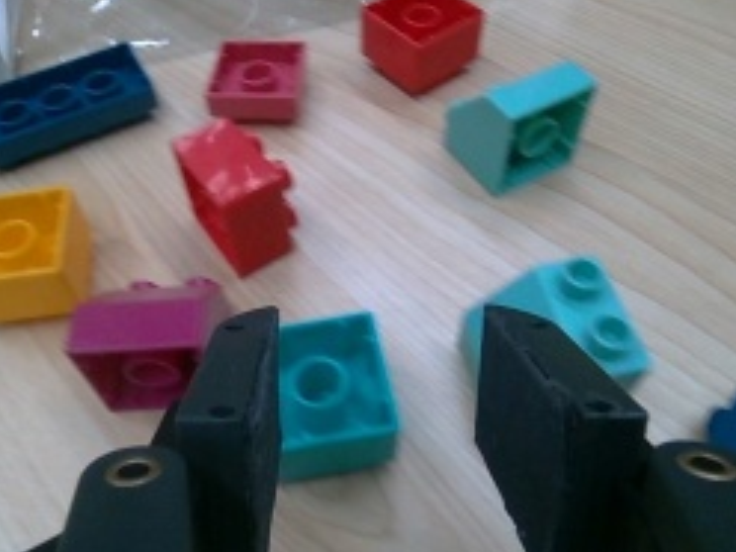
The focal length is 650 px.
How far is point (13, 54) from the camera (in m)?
0.255
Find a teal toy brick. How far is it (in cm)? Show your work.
Location: (511, 129)
Edge pixels: (454, 156), (588, 108)
Span in pixels = sqrt((588 - 454)**2 + (156 - 108)**2) = 142 px
True span ~ 4.2 cm
Depth = focal length * true span / span in pixels = 650 * 4.2 / 142 = 19.2 cm
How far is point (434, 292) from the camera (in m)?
0.186
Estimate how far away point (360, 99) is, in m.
0.234
